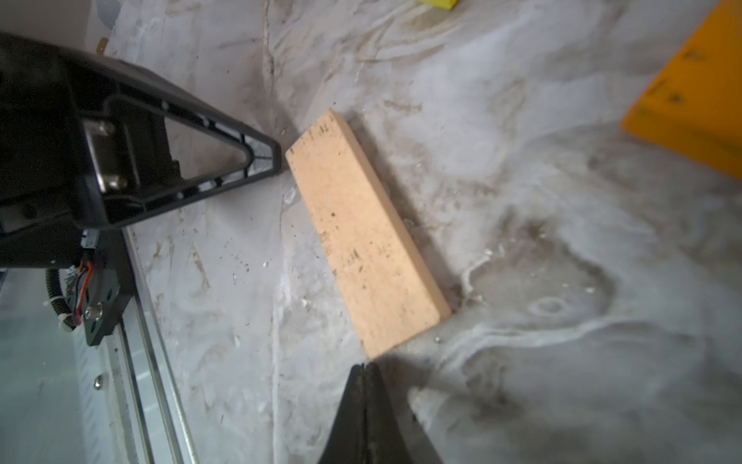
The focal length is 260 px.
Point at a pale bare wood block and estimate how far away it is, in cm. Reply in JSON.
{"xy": [395, 302], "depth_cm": 8.2}
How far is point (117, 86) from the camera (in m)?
0.10
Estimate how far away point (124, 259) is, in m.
0.22
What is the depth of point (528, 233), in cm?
7.9
